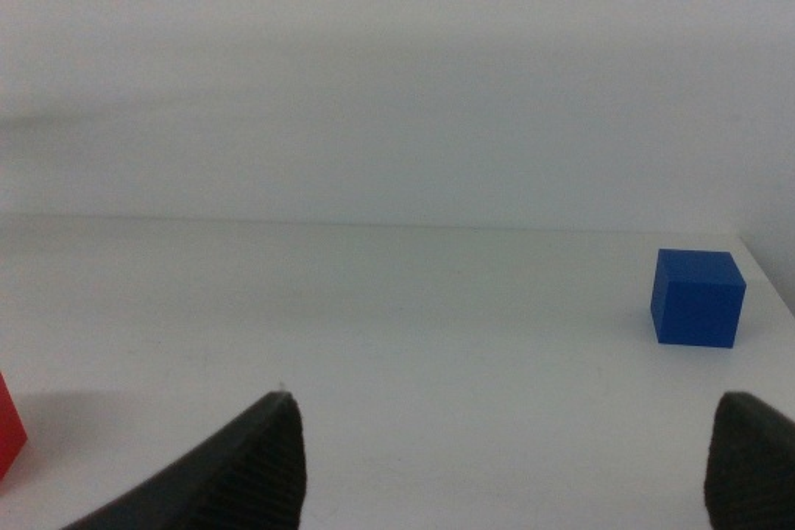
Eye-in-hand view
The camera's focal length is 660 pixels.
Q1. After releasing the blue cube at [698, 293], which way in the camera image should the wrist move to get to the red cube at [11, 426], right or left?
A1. left

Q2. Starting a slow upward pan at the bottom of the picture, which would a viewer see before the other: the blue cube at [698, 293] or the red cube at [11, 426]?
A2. the red cube

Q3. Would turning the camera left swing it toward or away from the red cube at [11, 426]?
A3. toward

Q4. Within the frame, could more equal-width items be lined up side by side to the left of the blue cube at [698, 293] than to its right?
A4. yes

